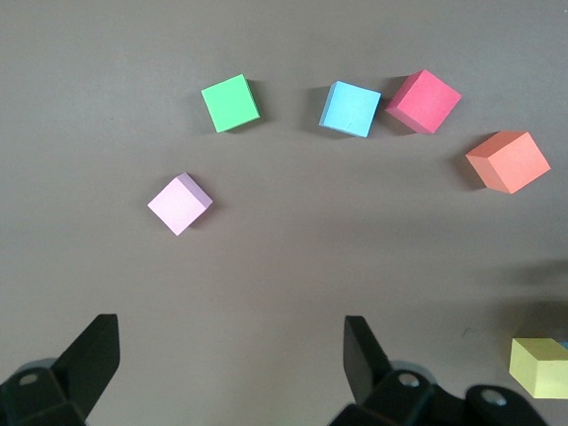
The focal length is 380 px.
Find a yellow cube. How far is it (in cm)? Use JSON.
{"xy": [538, 366], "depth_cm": 55.3}
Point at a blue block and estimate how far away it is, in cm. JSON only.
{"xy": [352, 105], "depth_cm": 50.6}
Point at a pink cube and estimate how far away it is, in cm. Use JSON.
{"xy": [424, 100], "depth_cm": 49.9}
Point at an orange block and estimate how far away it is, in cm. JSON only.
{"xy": [507, 161], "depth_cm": 50.5}
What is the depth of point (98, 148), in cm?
59.3
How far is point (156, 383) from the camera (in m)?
0.654
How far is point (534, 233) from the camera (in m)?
0.580
